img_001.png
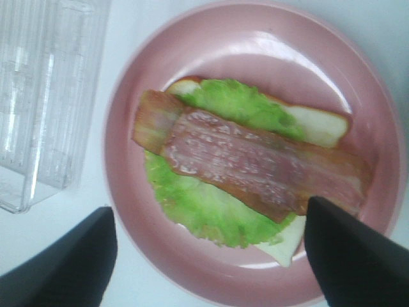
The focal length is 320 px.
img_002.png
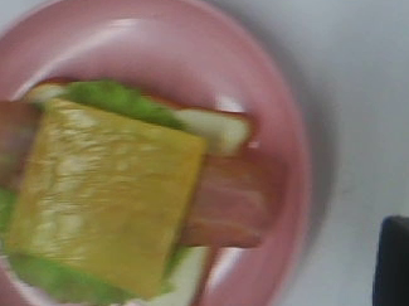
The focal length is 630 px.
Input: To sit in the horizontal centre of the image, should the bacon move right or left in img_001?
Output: left
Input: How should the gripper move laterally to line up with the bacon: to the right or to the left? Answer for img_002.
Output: left
